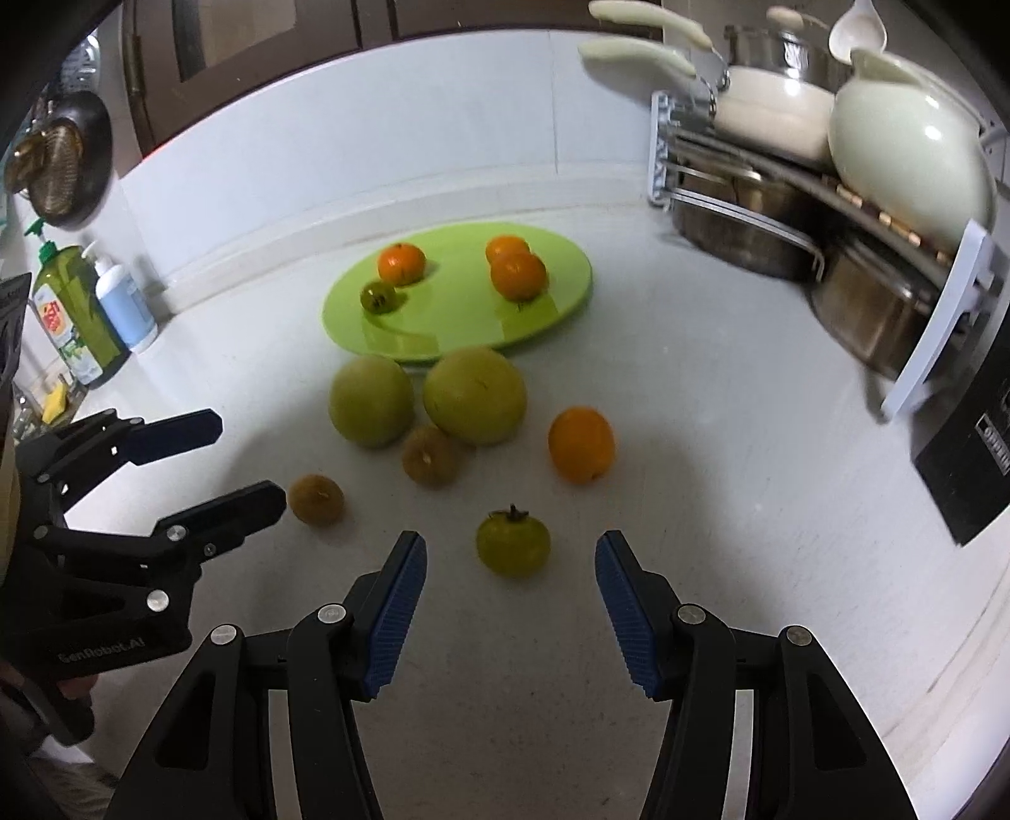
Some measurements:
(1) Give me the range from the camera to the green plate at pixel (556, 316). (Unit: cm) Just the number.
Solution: 24.5
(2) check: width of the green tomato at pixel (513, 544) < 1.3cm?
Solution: no
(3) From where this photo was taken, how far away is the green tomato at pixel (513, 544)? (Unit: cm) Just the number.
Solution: 14.5
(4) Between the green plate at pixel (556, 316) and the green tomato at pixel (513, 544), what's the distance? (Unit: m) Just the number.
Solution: 0.158
